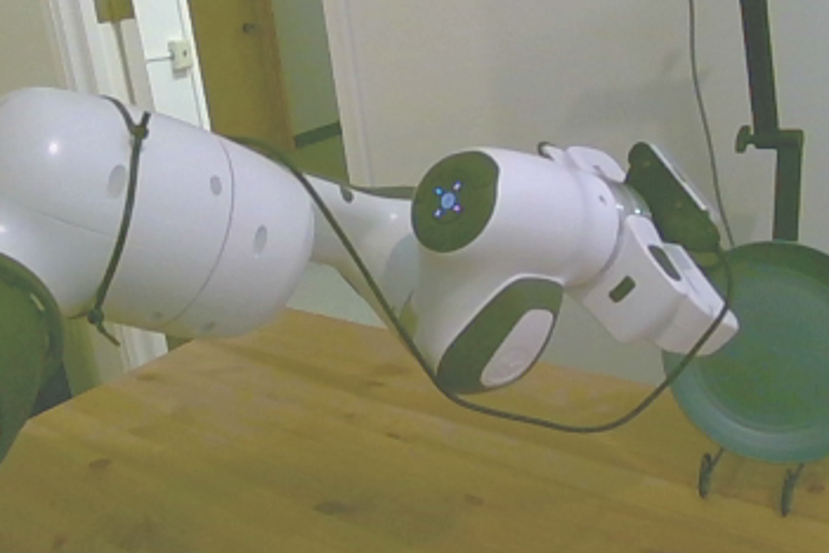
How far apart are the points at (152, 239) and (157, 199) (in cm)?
1.8
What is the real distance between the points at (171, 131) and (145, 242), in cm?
6.0
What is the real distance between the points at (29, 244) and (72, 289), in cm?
3.0
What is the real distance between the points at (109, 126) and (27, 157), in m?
0.041
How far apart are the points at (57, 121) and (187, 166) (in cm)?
6.2
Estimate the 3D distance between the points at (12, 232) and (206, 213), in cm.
8.6
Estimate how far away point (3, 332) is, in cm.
35.3
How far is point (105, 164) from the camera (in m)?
0.406
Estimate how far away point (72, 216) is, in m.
0.397
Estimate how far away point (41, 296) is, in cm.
37.9
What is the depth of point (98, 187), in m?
0.402
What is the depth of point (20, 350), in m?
0.360
